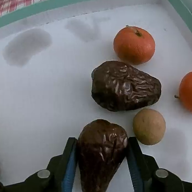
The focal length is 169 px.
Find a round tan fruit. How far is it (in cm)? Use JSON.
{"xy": [149, 126], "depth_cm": 11.1}
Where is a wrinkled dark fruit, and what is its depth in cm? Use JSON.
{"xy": [101, 155], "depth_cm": 9.9}
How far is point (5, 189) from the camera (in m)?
0.068
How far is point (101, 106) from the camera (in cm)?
12.8
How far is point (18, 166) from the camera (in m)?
0.123
